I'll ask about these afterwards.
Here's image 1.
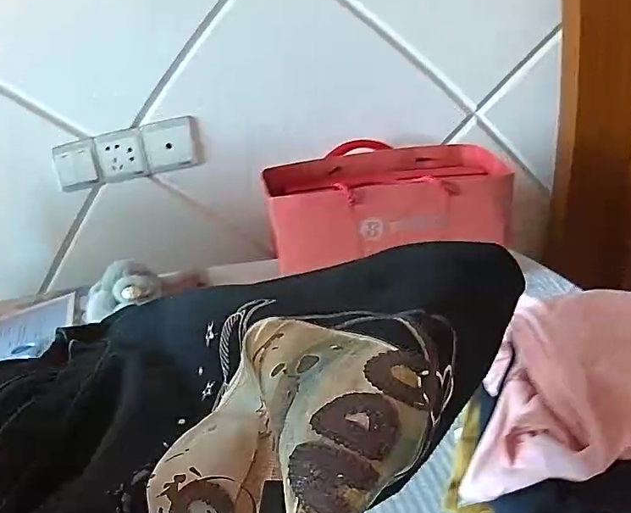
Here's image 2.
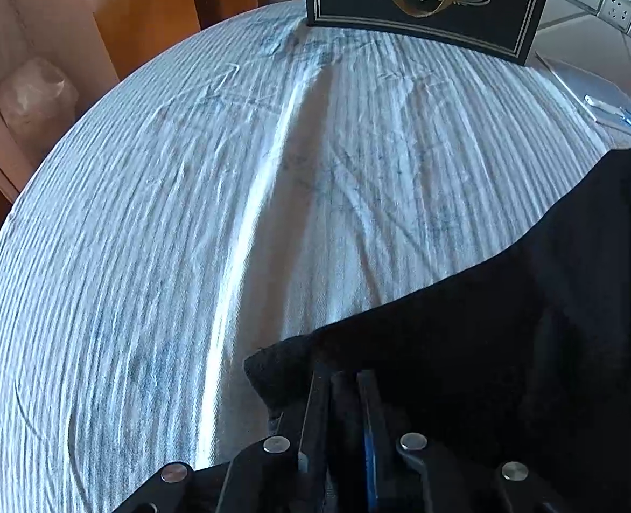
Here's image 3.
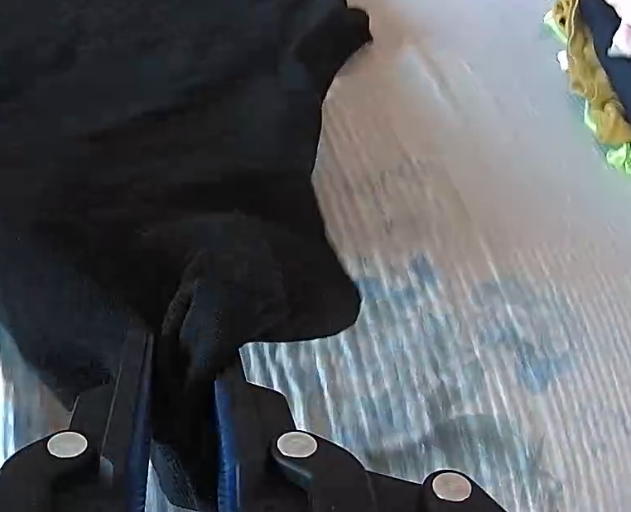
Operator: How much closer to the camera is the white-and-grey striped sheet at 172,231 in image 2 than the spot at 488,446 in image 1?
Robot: 9.1 centimeters.
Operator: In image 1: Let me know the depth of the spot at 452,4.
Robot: 76.8 centimeters.
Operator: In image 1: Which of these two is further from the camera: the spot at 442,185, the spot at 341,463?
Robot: The spot at 442,185.
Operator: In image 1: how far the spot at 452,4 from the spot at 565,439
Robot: 73.2 centimeters.
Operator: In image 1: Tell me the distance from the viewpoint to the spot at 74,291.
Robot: 73.3 centimeters.
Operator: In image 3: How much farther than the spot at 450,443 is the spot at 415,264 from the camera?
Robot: 5.6 centimeters.
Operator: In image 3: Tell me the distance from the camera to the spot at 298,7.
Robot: 42.3 centimeters.
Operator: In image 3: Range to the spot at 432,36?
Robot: 45.9 centimeters.
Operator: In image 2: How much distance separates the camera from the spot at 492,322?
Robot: 15.7 centimeters.
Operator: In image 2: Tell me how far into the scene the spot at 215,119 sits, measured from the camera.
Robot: 26.0 centimeters.
